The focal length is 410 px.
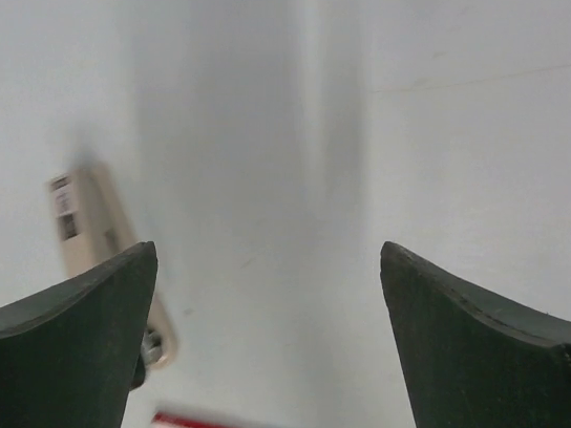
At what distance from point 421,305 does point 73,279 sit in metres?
0.092

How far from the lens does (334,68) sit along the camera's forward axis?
0.243m

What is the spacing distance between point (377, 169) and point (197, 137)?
0.117m

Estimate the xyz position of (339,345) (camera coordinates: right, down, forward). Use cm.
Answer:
(3.5, 8.5, 26.9)

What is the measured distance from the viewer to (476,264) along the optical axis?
243 millimetres

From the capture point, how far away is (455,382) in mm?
92

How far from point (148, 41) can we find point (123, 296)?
208mm

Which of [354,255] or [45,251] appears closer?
[354,255]

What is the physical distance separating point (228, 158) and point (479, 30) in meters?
0.162

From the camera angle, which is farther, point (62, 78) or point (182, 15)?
point (62, 78)

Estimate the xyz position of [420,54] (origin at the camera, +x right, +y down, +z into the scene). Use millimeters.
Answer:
(76, -91, 232)

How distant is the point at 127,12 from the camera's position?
0.871 feet

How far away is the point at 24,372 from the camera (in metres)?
0.069

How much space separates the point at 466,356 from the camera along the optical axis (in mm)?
87

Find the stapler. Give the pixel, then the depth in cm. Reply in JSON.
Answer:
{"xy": [87, 217], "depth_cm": 25.5}

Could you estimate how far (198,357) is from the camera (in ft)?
0.964

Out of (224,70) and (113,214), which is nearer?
(224,70)

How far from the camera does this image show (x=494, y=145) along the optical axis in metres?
0.231
